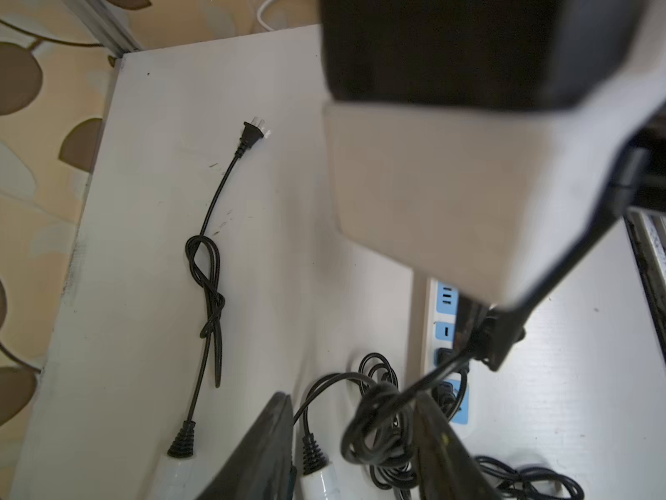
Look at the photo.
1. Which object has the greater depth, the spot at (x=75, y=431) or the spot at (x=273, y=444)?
That's the spot at (x=75, y=431).
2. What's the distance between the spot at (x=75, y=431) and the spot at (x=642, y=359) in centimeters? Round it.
I get 61 cm.
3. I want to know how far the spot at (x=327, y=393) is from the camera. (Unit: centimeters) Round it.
Approximately 30 cm.
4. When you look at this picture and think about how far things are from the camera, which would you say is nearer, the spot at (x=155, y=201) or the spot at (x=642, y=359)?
The spot at (x=642, y=359), I think.
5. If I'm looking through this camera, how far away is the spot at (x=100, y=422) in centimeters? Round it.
34 cm.
